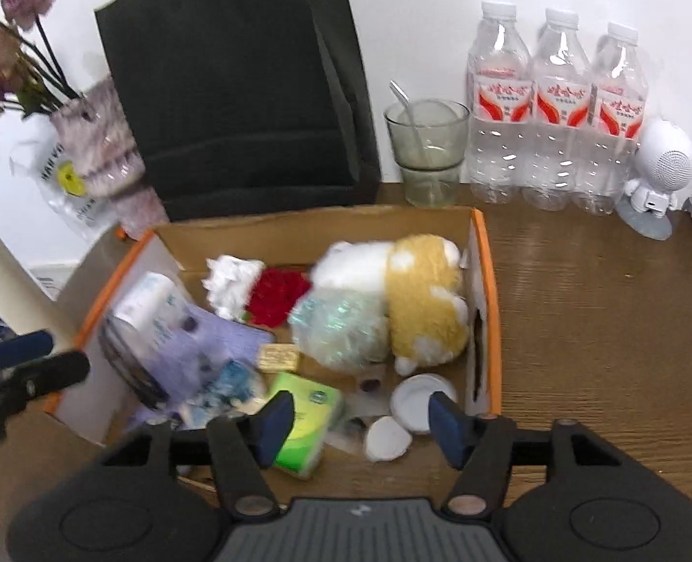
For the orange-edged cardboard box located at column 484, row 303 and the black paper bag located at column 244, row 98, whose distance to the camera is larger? the black paper bag
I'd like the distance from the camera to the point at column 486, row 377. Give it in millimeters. 189 mm
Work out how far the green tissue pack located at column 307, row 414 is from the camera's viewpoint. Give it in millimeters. 230 mm
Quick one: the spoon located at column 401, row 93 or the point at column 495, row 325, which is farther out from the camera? the spoon located at column 401, row 93
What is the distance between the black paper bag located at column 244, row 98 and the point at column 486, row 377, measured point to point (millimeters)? 299 mm
